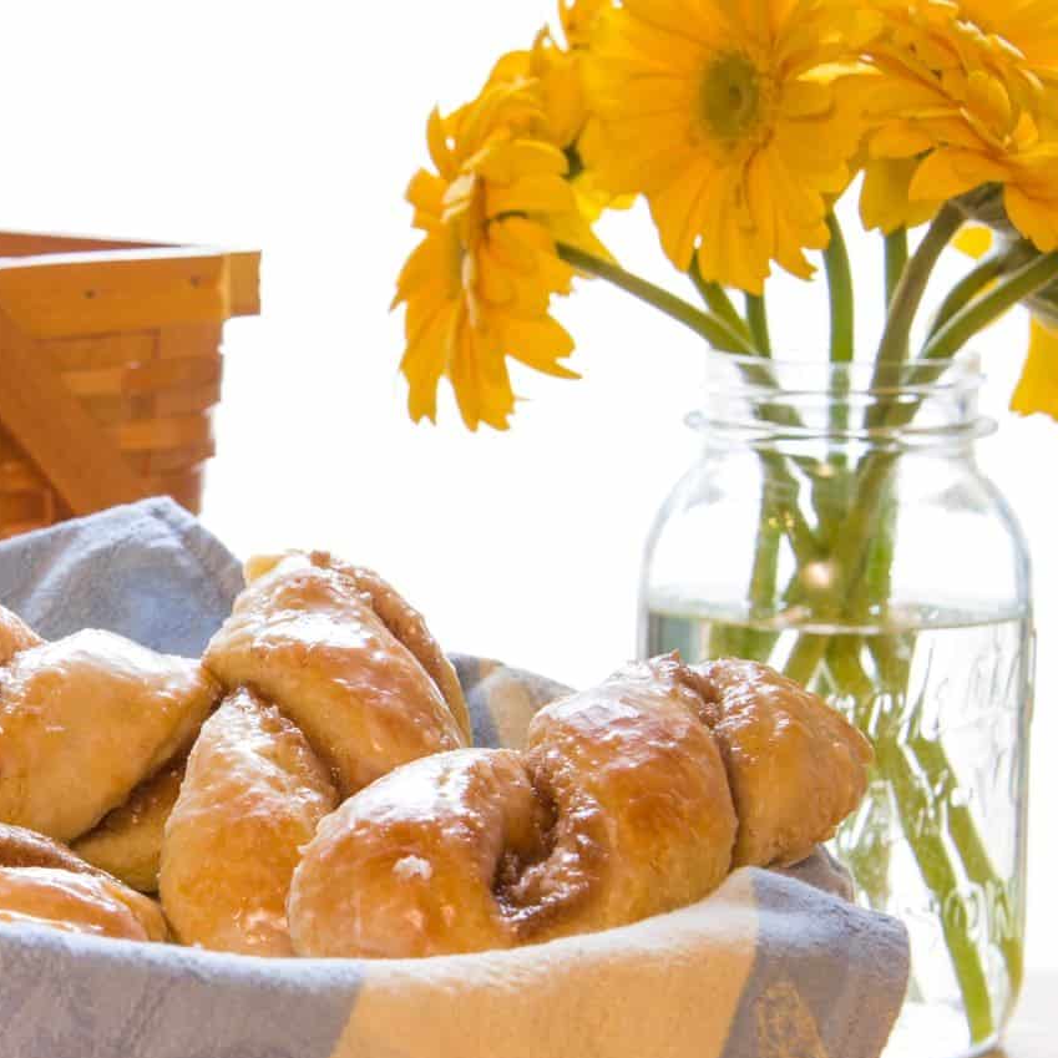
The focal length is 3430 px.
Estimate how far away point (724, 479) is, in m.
0.918
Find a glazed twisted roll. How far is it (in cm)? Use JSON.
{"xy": [582, 815], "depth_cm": 73.0}
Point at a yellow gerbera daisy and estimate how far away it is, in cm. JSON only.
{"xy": [494, 239], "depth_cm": 89.2}
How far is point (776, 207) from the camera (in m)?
0.848
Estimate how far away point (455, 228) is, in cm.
90.1
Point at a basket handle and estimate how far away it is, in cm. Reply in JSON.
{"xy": [15, 381], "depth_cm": 104.8}
